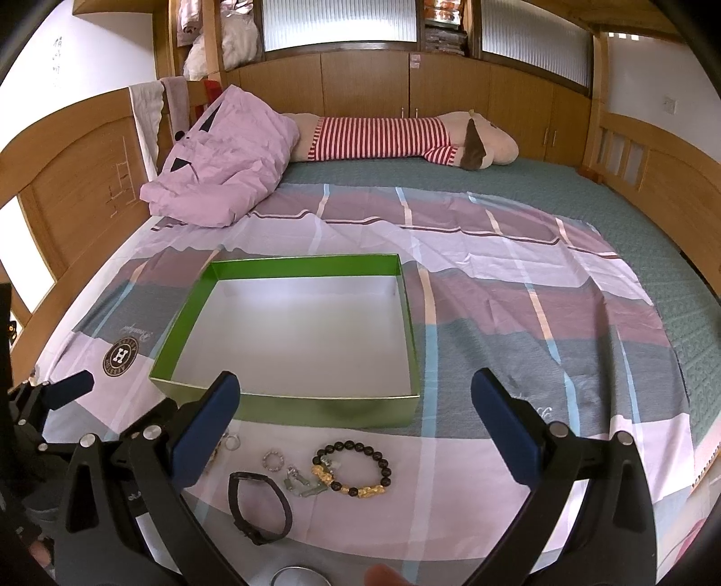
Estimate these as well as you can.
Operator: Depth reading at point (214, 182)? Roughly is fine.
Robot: Approximately 626 millimetres.
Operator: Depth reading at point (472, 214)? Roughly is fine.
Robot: Approximately 593 millimetres.
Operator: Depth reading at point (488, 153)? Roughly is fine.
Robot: Approximately 840 millimetres.
